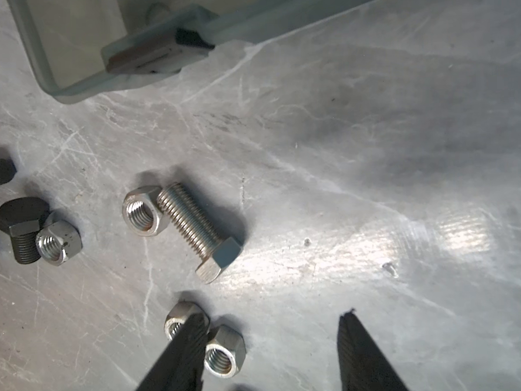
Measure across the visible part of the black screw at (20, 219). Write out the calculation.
Real size ≈ 3.5 cm
Edge pixels: (13, 252), (25, 197)
Apparent size = √((25 − 13)² + (252 − 197)²) = 56 px
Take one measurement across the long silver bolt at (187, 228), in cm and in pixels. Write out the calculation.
Real size ≈ 4.9 cm
Edge pixels: (157, 197), (226, 267)
Apparent size = √((226 − 157)² + (267 − 197)²) = 98 px
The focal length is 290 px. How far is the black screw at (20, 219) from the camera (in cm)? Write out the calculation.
Distance = focal length × real size / apparent size = 290 × 3.5 / 56 = 18.1 cm
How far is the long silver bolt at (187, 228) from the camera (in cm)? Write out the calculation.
Distance = focal length × real size / apparent size = 290 × 4.9 / 98 = 14.5 cm
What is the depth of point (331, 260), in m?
0.149
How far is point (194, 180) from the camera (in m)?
0.161
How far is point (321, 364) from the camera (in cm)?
16.6
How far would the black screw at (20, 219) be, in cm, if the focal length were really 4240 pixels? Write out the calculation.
Distance = focal length × real size / apparent size = 4240 × 3.5 / 56 = 265.0 cm
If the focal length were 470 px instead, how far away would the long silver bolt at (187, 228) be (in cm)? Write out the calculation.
Distance = focal length × real size / apparent size = 470 × 4.9 / 98 = 23.5 cm
